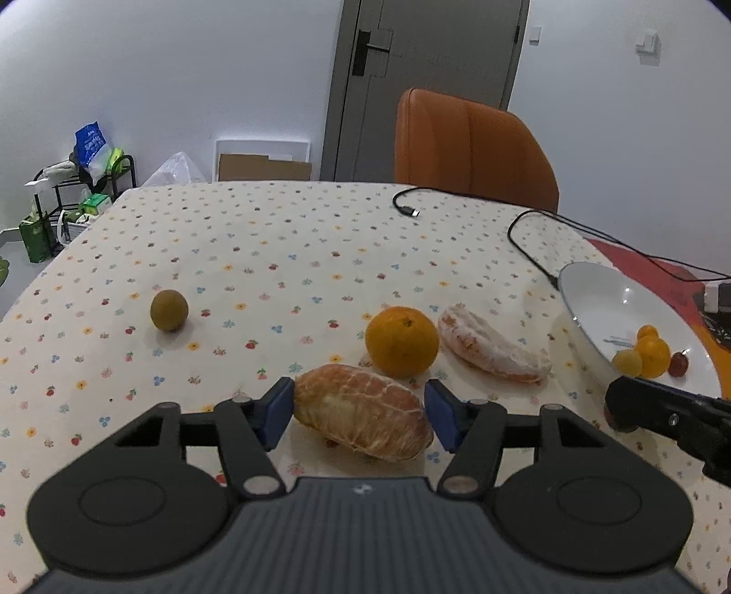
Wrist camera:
<question>When the whole orange near (402, 339) and the small olive-brown round fruit near (168, 310) are slid together sideways, which edge of the small olive-brown round fruit near (168, 310) makes contact, left or right?
1. left
2. right</question>
<answer>2. right</answer>
<question>If a strip of tape covers one side edge of the picture far enough to hide the small olive-brown round fruit near (168, 310) but not the whole orange near (402, 339), which edge is it on: right or left?
1. right
2. left</question>
<answer>2. left</answer>
